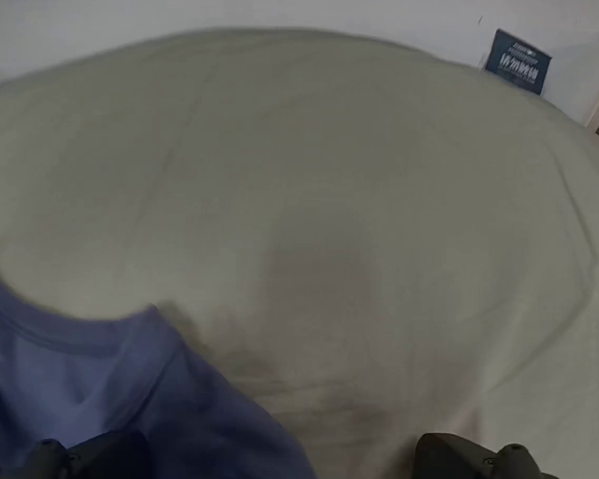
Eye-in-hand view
Judging by eye, the point at (38, 199) is 16 cm from the camera.
The point at (525, 333) sits 12 cm from the camera.
The range from the camera to the point at (262, 199) is 17 cm.
A string stretched from the point at (181, 70) to the point at (130, 56) would measure 20 cm.
distance from the point at (185, 159) to the point at (38, 199) is roughly 12 cm
